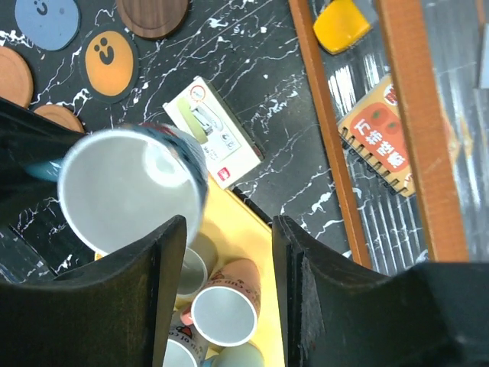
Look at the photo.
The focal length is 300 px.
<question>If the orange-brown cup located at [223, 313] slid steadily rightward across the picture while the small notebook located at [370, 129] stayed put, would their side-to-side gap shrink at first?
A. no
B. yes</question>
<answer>B</answer>
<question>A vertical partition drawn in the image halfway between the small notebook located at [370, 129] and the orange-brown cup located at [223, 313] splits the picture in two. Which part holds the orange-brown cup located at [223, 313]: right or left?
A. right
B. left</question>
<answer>B</answer>
